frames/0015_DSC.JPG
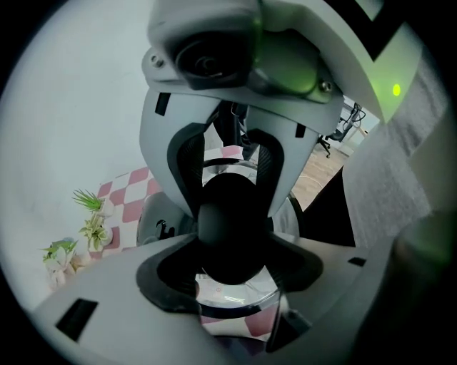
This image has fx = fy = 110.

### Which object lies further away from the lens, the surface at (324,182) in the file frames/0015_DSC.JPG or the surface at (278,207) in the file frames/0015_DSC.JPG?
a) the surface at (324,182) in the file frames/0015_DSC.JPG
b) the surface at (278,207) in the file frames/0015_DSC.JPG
a)

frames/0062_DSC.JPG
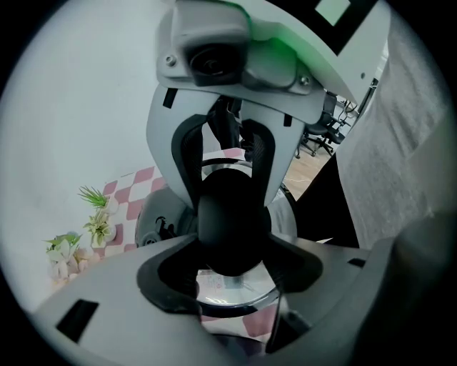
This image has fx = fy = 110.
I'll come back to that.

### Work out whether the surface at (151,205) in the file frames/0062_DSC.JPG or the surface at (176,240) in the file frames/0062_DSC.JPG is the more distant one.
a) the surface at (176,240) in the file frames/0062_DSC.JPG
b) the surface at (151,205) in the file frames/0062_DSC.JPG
b)

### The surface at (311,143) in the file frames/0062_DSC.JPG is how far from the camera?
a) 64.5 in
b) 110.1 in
a)

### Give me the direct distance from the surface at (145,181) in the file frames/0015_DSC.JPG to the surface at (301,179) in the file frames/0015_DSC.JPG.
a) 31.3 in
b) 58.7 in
b)

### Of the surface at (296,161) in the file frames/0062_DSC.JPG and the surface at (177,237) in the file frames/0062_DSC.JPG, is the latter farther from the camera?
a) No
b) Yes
a)

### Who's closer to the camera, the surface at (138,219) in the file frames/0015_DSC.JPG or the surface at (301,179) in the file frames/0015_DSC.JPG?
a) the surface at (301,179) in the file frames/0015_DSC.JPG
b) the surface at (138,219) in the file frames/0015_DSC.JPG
b)

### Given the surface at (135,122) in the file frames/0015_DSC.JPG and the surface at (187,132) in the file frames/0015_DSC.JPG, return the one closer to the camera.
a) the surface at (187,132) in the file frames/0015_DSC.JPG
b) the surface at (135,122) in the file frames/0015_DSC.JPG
a)

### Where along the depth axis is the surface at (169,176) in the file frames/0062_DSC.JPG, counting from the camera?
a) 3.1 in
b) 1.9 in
a)

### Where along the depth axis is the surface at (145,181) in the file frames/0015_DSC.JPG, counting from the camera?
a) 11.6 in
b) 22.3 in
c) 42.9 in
a)

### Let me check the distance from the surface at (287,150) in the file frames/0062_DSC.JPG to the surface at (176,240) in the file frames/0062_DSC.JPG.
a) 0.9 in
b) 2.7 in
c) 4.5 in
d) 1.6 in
c)

